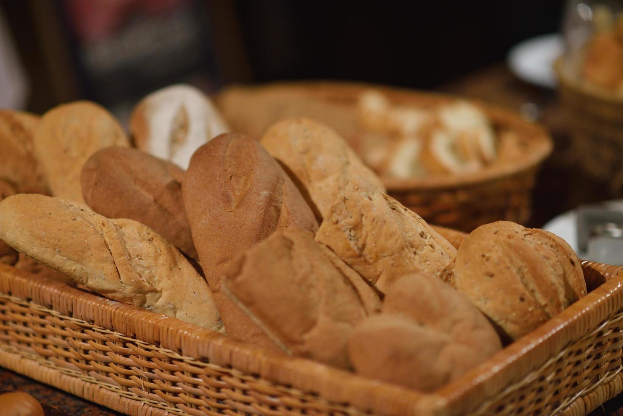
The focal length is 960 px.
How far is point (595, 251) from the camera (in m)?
0.727
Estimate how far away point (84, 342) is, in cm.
65.8
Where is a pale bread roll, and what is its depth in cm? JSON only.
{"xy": [301, 296], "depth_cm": 58.1}
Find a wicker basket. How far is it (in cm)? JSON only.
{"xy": [416, 192], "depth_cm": 83.8}
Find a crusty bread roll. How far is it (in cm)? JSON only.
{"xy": [238, 210], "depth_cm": 65.5}
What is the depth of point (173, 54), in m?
1.478
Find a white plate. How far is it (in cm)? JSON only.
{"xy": [536, 59], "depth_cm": 122.7}
